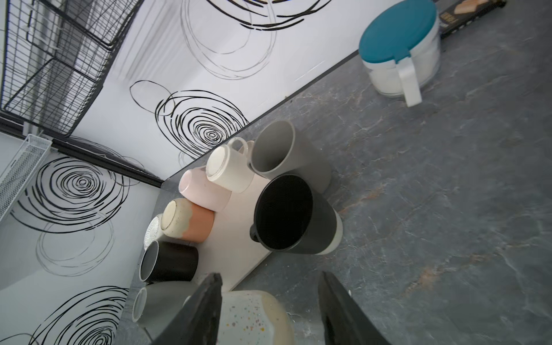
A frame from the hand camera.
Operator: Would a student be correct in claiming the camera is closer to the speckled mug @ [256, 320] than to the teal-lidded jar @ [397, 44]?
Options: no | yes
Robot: yes
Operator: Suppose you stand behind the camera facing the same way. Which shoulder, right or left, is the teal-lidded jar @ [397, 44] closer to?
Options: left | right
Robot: right
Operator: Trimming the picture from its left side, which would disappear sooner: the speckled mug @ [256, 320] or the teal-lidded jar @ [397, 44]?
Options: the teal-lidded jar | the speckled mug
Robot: the speckled mug
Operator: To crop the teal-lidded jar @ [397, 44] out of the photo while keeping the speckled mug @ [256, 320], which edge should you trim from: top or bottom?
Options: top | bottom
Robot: top
